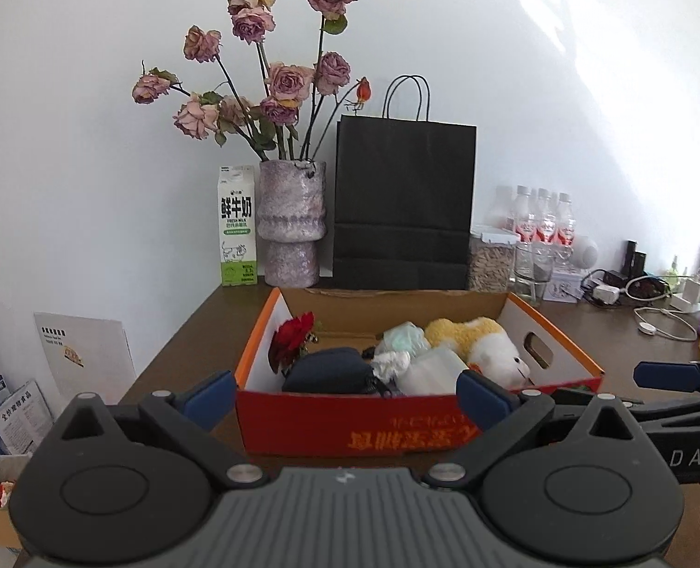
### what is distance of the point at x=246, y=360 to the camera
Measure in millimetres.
274 millimetres

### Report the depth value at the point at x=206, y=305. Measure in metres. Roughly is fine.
0.56 metres

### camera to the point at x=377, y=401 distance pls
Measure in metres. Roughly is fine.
0.24 metres

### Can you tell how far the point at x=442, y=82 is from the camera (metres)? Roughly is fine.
0.64 metres

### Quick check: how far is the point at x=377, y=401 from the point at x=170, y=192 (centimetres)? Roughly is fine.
70 centimetres

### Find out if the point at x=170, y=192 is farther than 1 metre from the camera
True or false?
false

